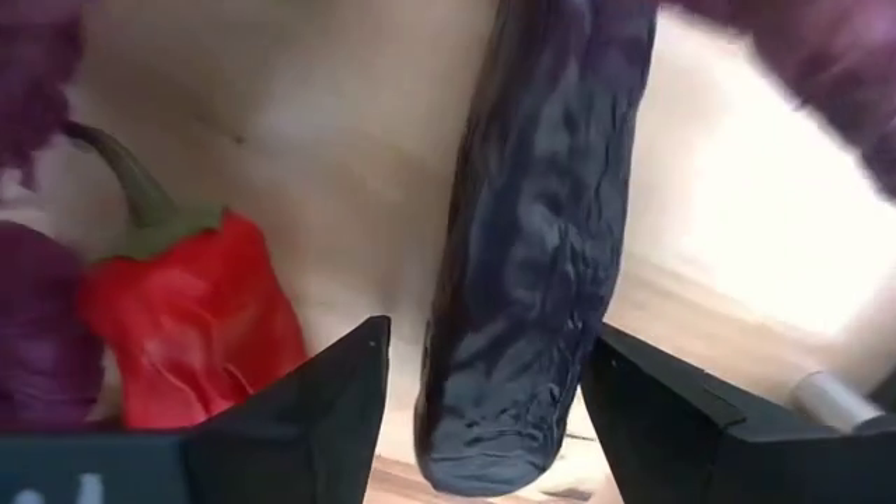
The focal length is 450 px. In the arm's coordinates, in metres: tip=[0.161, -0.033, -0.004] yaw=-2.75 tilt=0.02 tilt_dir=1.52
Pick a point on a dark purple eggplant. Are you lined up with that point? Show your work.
Dark purple eggplant: at (538, 223)
Going straight down, the gripper lands at: (489, 332)
Offset right in the image ≈ 0.006 m
Offset up in the image ≈ 0.032 m
Image right, in the arm's axes = (cos(yaw), sin(yaw)) = (cos(-2.75), sin(-2.75)) = (-0.924, -0.382)
Image up, in the arm's axes = (-sin(yaw), cos(yaw)) = (0.382, -0.924)
Move = offset right * image right + offset up * image up = 0.006 * (-0.924, -0.382) + 0.032 * (0.382, -0.924) = (0.007, -0.032) m
Goal = tip + move = (0.161, -0.033) + (0.007, -0.032) = (0.168, -0.065) m
Length of the move = sqrt(0.007^2 + (-0.032)^2) = 0.033 m
Lined up (within 0.02 m)? 0.033 >= 0.02, so no
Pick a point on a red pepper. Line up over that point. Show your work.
Red pepper: at (196, 322)
Going straight down, the gripper lands at: (489, 332)
Offset right in the image ≈ -0.059 m
Offset up in the image ≈ 0.012 m
Image right, in the arm's axes = (cos(yaw), sin(yaw)) = (cos(-2.75), sin(-2.75)) = (-0.924, -0.382)
Image up, in the arm's axes = (-sin(yaw), cos(yaw)) = (0.382, -0.924)
Move = offset right * image right + offset up * image up = -0.059 * (-0.924, -0.382) + 0.012 * (0.382, -0.924) = (0.059, 0.011) m
Goal = tip + move = (0.161, -0.033) + (0.059, 0.011) = (0.220, -0.022) m
Length of the move = sqrt(0.059^2 + 0.011^2) = 0.060 m
Lined up before moving (within 0.02 m)? 0.060 >= 0.02, so no
